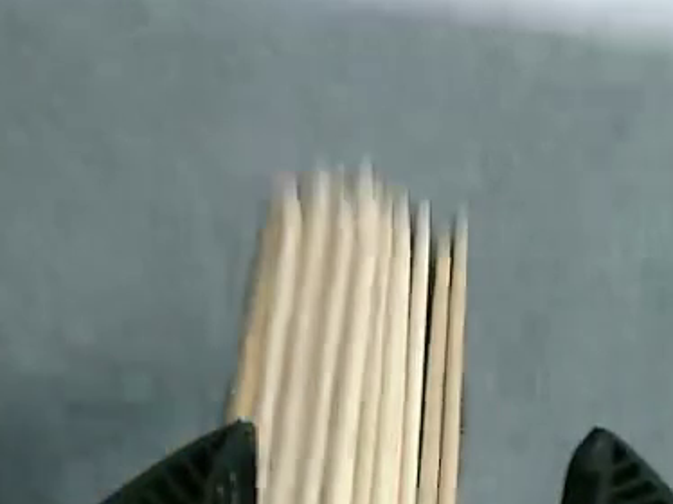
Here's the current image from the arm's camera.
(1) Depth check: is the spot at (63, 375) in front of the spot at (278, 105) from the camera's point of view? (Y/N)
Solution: Y
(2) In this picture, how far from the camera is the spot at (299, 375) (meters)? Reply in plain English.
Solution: Roughly 0.259 metres.
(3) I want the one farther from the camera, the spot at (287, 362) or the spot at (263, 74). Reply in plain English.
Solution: The spot at (263, 74), it's more distant.
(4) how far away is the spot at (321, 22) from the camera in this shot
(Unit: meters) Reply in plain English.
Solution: Estimated at 0.371 metres.
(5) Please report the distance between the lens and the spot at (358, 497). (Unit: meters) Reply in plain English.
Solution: Maybe 0.239 metres.
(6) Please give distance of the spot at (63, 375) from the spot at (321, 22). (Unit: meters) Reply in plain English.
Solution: Roughly 0.202 metres in a straight line.
